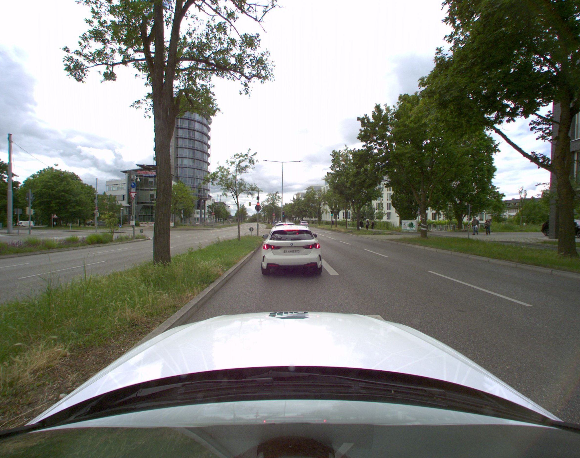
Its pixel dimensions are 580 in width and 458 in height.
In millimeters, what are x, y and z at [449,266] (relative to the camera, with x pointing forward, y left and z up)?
(8139, -5317, -1225)

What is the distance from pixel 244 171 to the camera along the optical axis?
16.1 metres

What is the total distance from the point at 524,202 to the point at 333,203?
24881mm

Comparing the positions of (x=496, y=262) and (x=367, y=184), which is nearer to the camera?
(x=496, y=262)

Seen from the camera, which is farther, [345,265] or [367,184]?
[367,184]

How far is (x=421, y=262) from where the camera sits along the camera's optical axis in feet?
29.7

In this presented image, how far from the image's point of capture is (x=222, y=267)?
7232 mm

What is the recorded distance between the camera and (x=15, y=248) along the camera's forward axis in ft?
39.7

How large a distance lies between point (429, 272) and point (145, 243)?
68.3ft

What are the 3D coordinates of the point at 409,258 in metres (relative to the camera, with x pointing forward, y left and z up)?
(10.02, -4.93, -1.19)

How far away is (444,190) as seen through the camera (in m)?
32.6

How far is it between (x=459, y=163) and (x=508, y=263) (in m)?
9.82

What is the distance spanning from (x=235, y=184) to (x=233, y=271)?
28.1 feet

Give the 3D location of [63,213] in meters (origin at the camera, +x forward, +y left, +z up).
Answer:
(50.39, 48.97, 3.27)

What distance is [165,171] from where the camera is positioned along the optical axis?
20.8ft

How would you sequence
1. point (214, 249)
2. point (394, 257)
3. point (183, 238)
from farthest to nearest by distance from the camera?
1. point (183, 238)
2. point (214, 249)
3. point (394, 257)

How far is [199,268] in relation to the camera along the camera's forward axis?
6447 millimetres

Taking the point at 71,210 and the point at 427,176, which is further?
the point at 71,210

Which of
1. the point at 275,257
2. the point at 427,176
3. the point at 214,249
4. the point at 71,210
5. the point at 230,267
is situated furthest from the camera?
the point at 71,210

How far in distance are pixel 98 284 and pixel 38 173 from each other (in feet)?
243

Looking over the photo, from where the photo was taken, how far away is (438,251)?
38.7 ft

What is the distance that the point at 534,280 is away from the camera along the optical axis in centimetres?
616

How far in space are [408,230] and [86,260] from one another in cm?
3081
